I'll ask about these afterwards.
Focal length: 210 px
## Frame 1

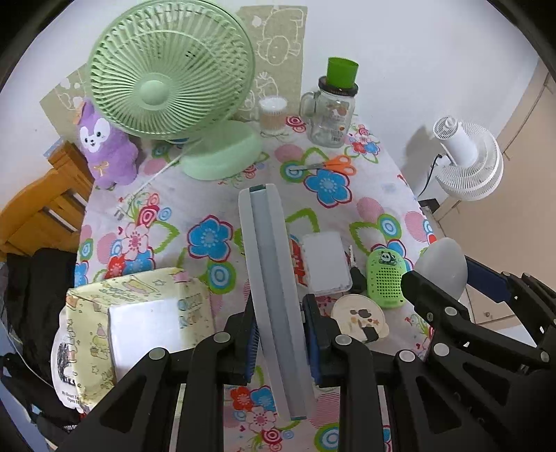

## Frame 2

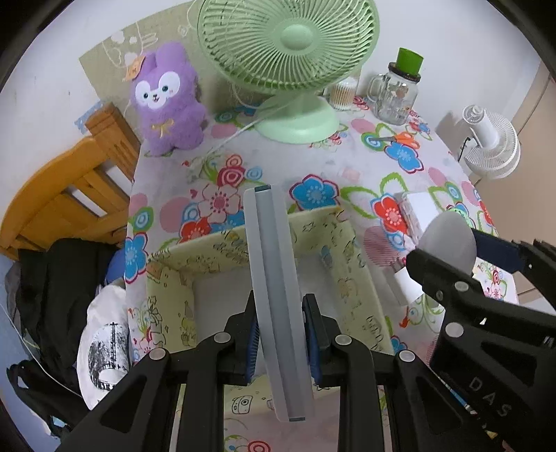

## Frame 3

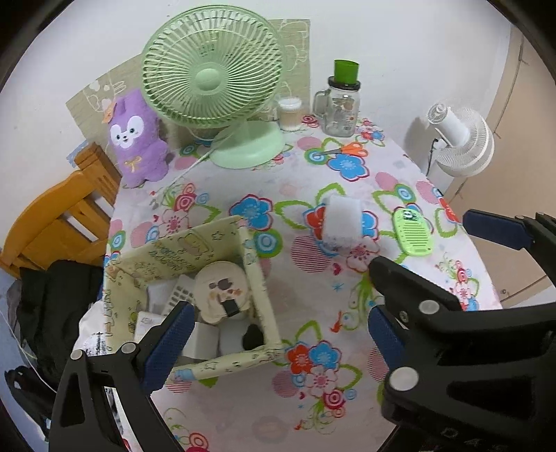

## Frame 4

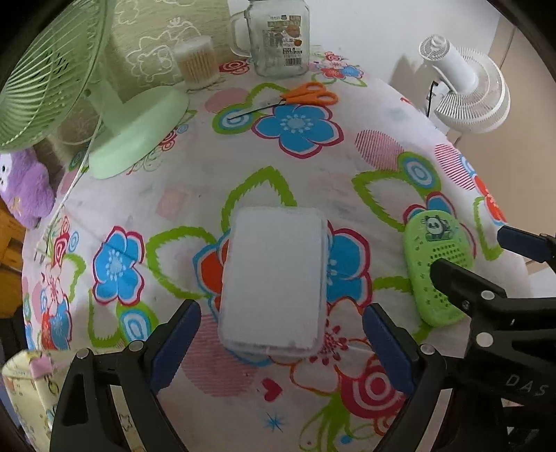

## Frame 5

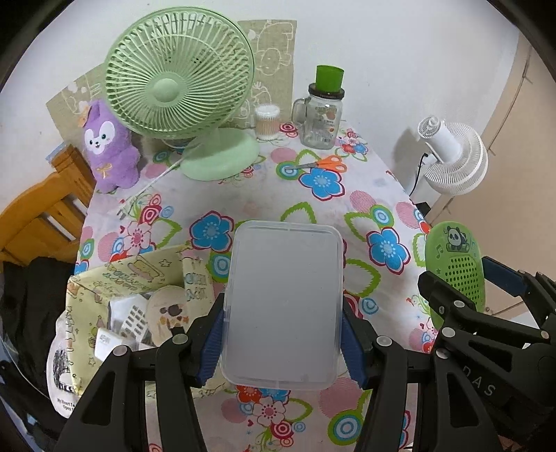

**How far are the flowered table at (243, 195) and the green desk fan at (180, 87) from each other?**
approximately 8.5 inches

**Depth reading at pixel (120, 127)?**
approximately 11.6 inches

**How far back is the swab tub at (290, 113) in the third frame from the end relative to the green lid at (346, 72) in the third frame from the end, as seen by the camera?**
approximately 4.7 inches

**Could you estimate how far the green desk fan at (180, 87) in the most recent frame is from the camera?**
approximately 7.2 inches

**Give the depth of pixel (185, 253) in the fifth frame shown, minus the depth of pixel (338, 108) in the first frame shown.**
-4.3 inches

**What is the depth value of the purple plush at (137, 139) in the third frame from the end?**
approximately 13.1 inches

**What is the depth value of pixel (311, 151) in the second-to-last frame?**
approximately 6.9 inches

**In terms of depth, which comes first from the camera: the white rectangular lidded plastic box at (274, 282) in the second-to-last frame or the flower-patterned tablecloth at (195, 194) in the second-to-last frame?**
the white rectangular lidded plastic box

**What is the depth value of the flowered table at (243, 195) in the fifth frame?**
approximately 14.5 inches

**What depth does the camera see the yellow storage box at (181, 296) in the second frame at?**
approximately 8.5 inches

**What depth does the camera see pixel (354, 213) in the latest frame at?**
approximately 13.9 inches

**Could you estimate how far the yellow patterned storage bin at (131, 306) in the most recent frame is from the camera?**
approximately 9.3 inches

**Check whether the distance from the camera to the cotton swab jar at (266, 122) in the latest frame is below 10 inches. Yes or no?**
no

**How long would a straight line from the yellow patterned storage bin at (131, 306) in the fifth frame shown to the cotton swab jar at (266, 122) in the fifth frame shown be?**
approximately 16.9 inches

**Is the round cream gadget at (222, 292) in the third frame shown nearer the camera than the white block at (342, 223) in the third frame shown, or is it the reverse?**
the round cream gadget

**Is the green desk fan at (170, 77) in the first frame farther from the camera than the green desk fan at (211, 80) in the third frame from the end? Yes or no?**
no

